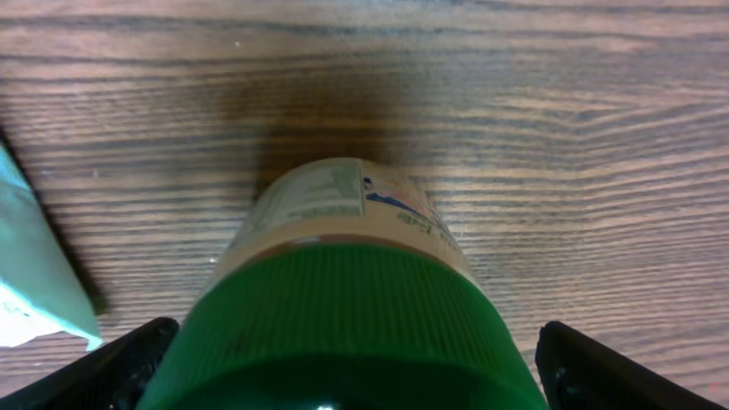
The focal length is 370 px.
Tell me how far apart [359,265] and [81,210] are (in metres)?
0.109

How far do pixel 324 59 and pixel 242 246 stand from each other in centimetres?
6.1

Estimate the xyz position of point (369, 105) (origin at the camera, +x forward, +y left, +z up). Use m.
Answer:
(0.113, -0.001, 0.030)

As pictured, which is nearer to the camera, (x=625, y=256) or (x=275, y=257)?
(x=275, y=257)

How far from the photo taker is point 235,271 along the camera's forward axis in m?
0.067

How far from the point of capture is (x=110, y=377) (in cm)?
6.9

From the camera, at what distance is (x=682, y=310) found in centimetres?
14.8

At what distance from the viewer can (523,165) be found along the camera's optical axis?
0.402 feet

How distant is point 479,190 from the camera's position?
0.125 meters

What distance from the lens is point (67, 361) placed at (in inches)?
5.59

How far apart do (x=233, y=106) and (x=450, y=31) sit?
0.222 ft

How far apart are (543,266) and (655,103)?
6.4cm

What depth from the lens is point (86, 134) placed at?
111mm

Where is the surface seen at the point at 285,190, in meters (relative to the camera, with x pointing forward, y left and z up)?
(0.098, 0.021, 0.004)

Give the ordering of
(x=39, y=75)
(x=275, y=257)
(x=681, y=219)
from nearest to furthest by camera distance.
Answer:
(x=275, y=257), (x=39, y=75), (x=681, y=219)

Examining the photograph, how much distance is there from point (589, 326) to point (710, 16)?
4.41 inches

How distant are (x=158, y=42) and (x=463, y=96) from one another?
0.091 m

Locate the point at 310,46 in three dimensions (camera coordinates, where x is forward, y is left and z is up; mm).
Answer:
(106, 15, 46)

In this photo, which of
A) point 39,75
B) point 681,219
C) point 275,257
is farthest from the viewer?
point 681,219

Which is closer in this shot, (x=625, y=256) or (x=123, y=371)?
(x=123, y=371)

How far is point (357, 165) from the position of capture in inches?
4.16

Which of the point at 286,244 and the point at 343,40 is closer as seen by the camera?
the point at 286,244

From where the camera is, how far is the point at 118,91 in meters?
0.108
